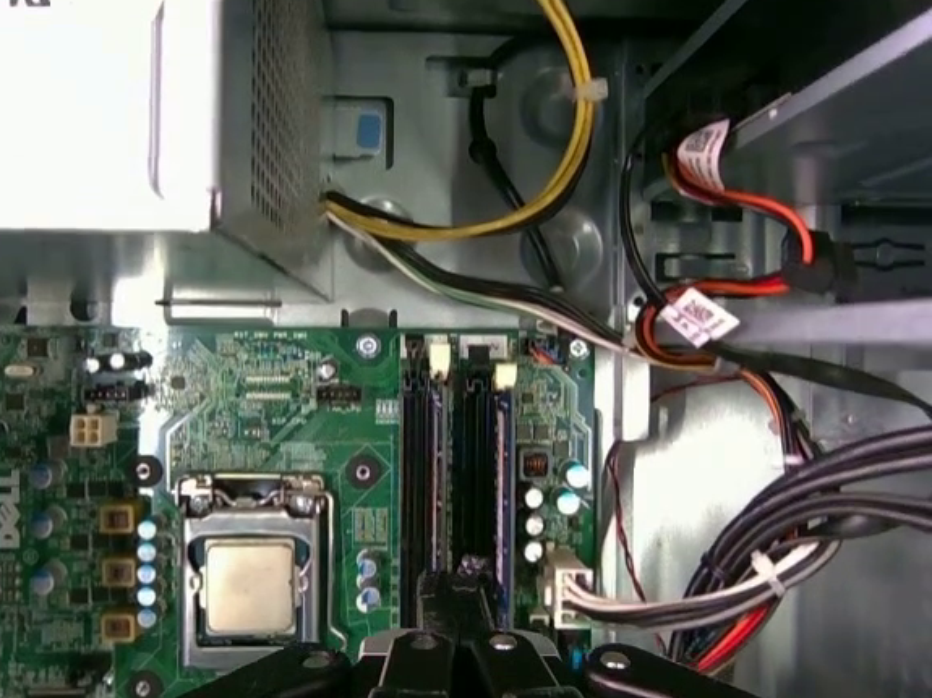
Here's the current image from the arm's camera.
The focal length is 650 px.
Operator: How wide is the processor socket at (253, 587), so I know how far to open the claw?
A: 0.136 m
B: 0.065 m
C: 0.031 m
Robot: C
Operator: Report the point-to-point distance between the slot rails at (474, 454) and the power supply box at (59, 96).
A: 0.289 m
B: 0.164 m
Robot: B
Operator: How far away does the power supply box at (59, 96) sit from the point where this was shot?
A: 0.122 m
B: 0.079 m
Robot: B
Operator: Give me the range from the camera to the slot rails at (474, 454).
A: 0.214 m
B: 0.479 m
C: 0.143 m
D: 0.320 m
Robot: A
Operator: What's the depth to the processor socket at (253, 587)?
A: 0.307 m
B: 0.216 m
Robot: B
